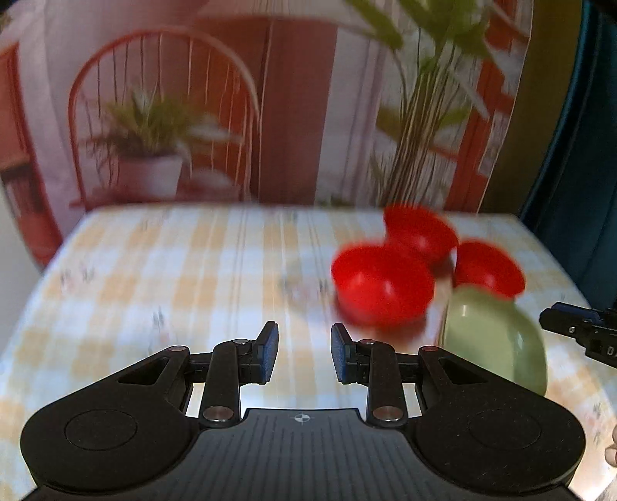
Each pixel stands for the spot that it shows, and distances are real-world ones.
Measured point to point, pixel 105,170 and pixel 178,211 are 230 millimeters apart.
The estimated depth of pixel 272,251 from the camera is 375 millimeters.
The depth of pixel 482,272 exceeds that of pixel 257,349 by 266 millimeters.
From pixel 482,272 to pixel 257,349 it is 378 millimeters.
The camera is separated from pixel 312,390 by 236 millimeters.
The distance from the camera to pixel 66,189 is 476 millimeters.
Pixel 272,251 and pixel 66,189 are 526 millimeters apart.
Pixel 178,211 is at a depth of 432 millimeters.
